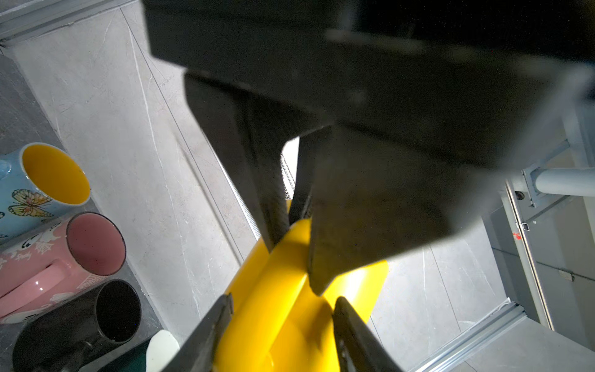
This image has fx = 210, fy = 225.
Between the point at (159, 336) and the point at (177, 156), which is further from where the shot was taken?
point at (177, 156)
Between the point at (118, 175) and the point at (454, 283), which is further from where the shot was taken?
point at (454, 283)
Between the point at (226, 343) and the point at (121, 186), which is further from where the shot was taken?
point at (121, 186)
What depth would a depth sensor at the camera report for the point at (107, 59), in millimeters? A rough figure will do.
483
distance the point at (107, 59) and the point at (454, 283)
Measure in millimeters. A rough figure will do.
1130
